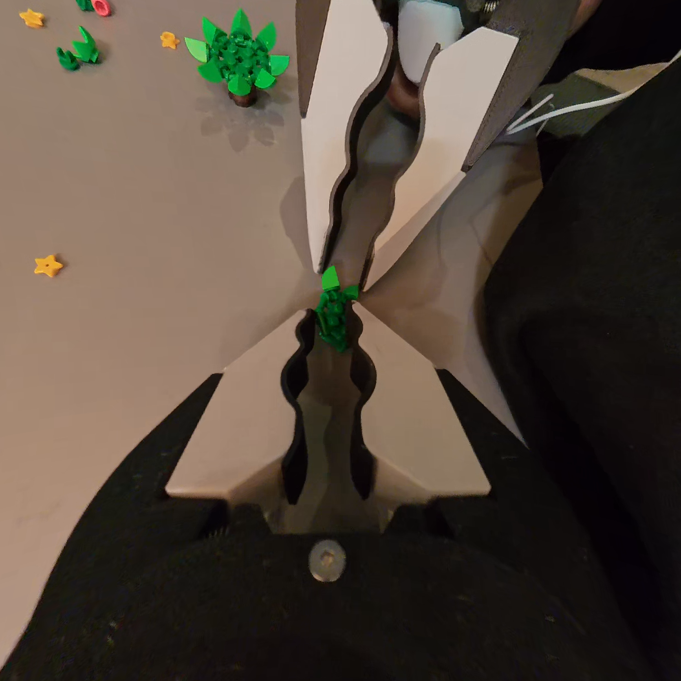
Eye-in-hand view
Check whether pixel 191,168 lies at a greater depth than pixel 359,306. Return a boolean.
True
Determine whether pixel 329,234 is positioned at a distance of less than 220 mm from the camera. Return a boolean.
True
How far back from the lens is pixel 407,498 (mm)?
66 mm.
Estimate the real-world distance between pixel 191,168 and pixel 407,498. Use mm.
182 mm.
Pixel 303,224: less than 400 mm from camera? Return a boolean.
True
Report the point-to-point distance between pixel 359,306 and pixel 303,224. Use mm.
67 mm.
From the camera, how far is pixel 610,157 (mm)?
143 mm.
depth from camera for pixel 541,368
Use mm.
142 mm.
